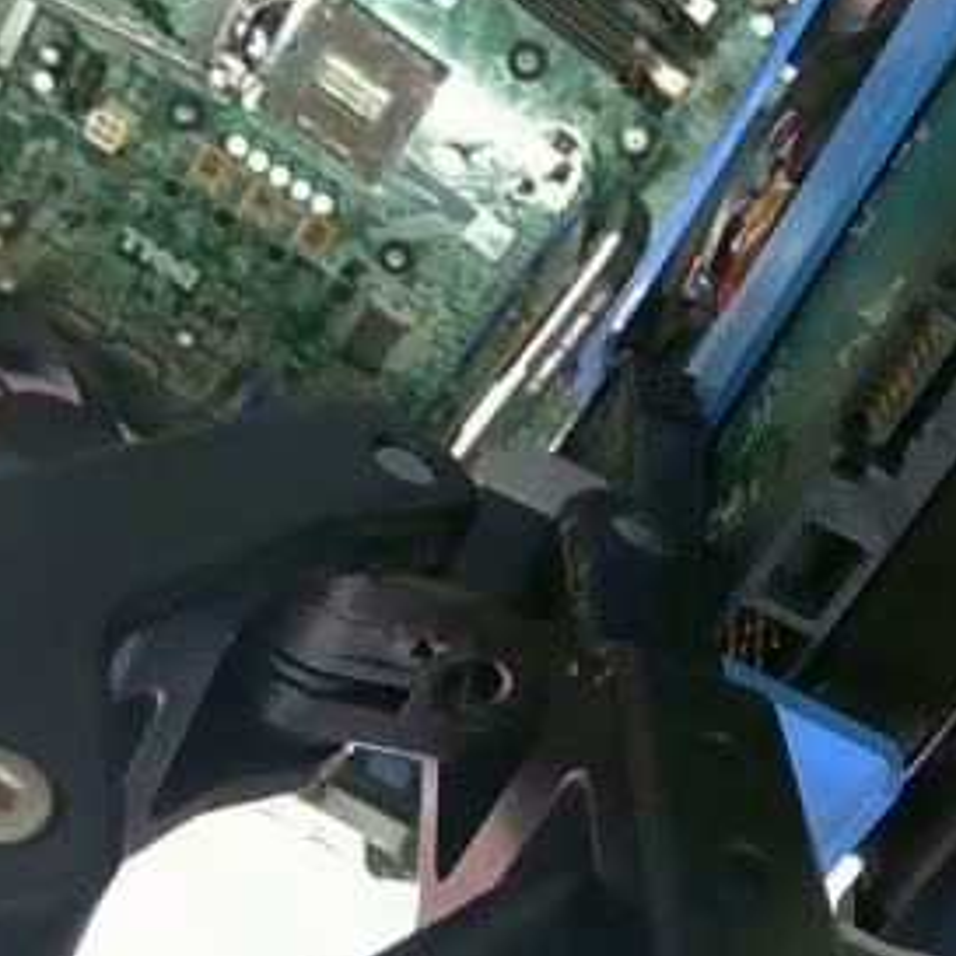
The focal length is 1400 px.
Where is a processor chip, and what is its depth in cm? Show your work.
Pixel: (365, 82)
Edge pixels: (302, 46), (416, 128)
Apparent size = sqrt((416 - 302)^2 + (128 - 46)^2) = 140 px
Physical size ≈ 3.9 cm
Depth = focal length * physical size / apparent size = 1400 * 3.9 / 140 = 39.0 cm
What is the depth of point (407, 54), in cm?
40.4
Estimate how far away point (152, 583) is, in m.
0.085
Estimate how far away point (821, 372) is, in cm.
12.1
